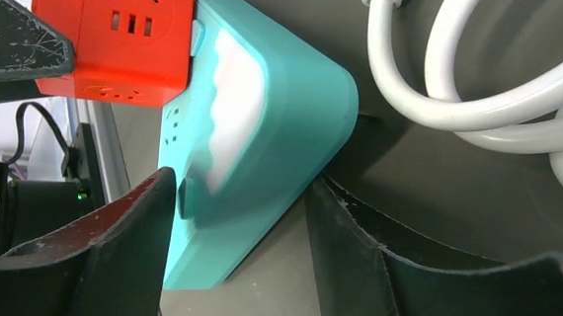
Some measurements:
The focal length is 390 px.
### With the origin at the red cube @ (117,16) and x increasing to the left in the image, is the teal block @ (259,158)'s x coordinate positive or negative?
negative

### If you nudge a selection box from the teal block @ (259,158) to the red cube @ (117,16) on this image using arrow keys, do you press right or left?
left

